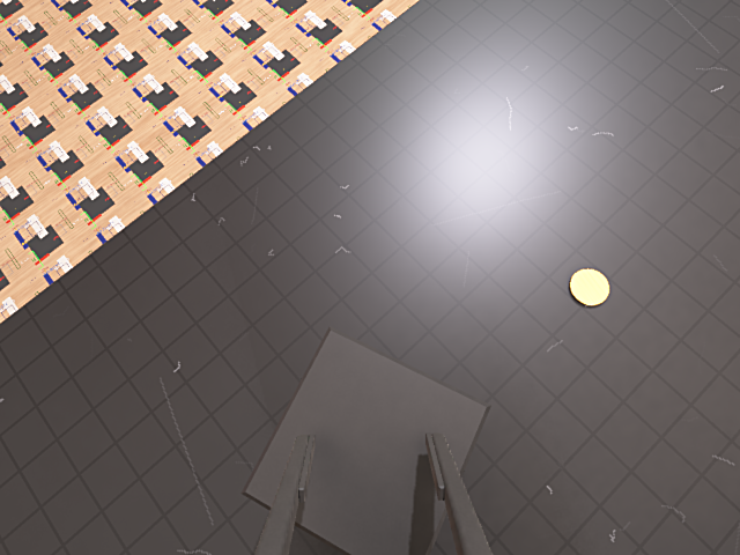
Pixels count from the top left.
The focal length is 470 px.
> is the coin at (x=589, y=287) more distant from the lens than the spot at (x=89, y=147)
No
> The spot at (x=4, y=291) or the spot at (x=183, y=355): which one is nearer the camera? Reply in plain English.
The spot at (x=183, y=355) is nearer the lens.
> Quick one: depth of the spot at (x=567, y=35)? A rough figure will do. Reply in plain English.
It's roughly 11 inches from the lens.
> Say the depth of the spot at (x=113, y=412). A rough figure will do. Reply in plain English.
Somewhere near 9 inches.
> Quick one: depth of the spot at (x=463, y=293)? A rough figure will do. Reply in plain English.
It's about 9 inches away.
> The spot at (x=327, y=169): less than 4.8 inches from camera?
No
